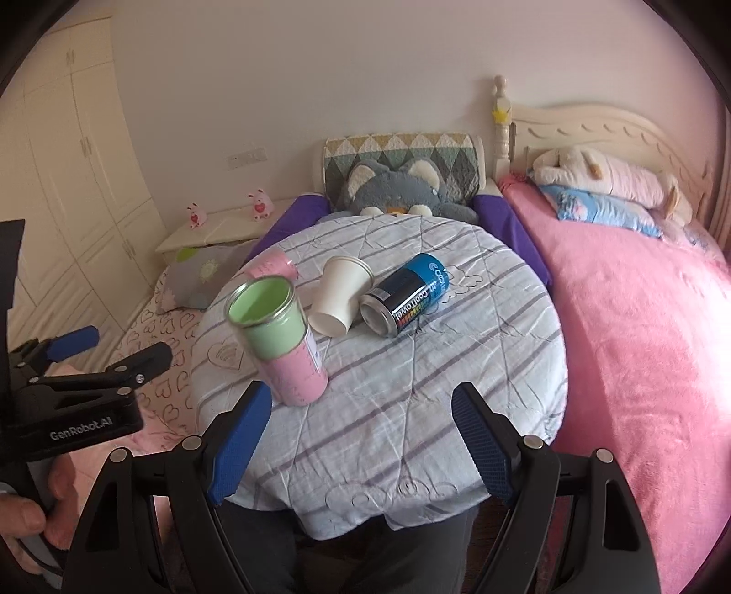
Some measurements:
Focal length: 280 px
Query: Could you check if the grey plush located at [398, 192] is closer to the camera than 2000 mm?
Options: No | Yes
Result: Yes
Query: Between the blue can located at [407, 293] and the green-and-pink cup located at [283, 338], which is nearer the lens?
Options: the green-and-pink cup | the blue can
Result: the green-and-pink cup
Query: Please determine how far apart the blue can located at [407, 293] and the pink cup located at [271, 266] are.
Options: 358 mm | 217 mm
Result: 217 mm
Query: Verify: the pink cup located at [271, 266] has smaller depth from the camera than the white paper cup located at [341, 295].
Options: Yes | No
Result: No
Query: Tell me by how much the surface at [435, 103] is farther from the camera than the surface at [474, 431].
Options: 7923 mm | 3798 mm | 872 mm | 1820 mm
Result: 872 mm
